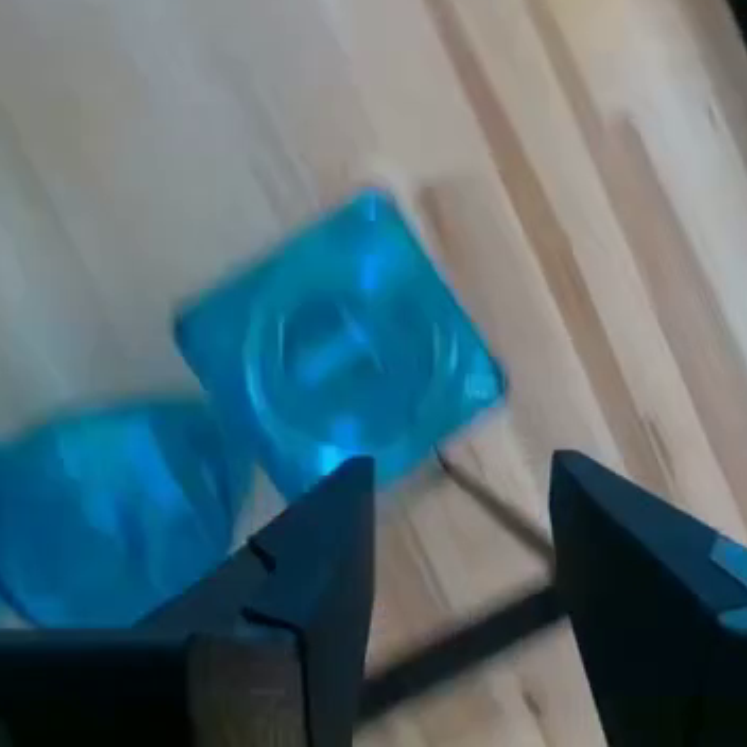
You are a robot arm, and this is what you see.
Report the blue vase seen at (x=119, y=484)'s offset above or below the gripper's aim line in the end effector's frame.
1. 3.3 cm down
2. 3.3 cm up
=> 1
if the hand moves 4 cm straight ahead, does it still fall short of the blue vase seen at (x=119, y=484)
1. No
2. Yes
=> 2
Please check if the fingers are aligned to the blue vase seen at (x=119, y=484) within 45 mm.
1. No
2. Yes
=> 1
